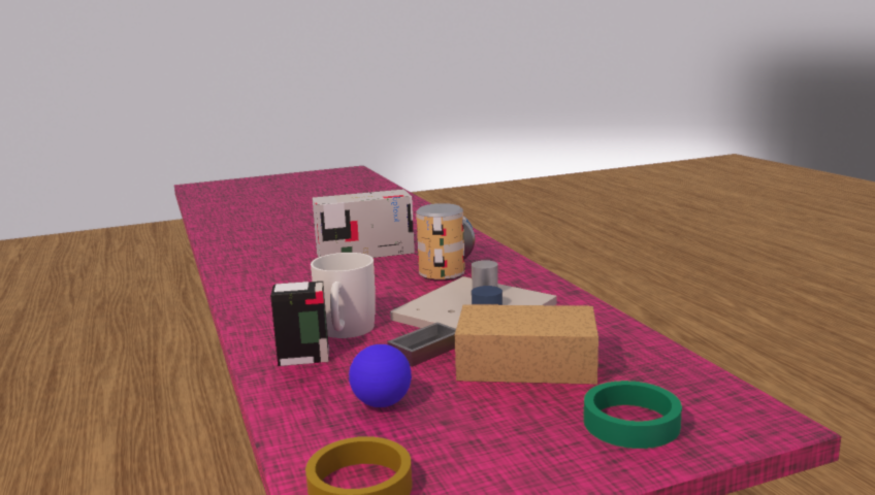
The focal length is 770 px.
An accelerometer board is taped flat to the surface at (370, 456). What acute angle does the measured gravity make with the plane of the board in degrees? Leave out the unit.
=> 0
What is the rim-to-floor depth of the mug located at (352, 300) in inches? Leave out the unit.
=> 4
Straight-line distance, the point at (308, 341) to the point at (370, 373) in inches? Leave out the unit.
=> 6
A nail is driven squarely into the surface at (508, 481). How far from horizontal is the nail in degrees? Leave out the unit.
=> 90
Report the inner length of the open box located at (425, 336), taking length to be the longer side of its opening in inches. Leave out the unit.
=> 3
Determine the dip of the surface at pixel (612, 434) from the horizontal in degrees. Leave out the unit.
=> 90
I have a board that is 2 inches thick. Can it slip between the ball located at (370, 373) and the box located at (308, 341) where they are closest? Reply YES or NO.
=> YES
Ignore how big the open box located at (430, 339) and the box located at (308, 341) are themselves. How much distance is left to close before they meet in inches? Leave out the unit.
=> 3
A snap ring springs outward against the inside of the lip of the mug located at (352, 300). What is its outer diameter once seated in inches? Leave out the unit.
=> 3
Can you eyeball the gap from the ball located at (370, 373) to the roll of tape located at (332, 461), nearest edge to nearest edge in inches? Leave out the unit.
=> 3
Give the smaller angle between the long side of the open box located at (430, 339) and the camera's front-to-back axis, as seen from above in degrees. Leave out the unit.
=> 47
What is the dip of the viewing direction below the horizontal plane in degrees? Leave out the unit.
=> 16
